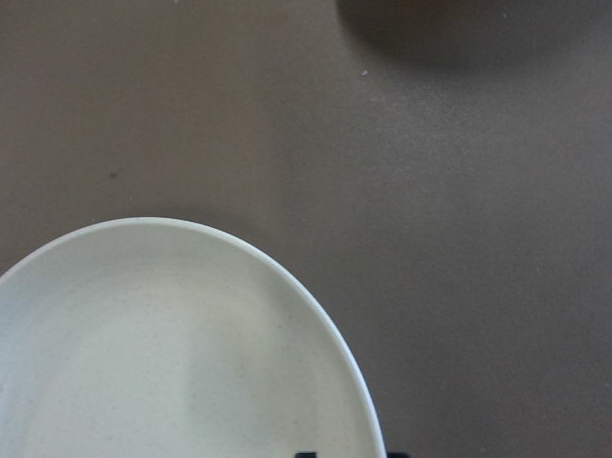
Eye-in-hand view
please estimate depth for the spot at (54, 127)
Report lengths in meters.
Somewhere near 0.252 m.
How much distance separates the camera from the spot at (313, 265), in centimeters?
It's about 19.6 cm away.
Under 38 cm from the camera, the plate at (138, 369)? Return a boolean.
true
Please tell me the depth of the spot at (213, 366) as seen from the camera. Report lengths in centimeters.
Its depth is about 19.1 cm.
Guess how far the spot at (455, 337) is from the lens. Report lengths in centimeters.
I'd say 17.4 cm.
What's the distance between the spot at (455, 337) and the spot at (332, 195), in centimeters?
They're about 7.6 cm apart.
